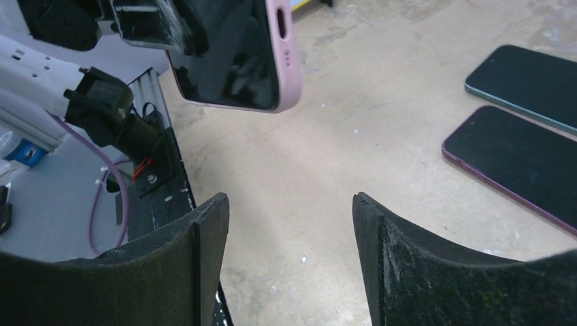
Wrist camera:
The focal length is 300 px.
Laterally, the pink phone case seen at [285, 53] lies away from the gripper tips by 0.2 cm left.
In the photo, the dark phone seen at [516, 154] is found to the right of the gripper.
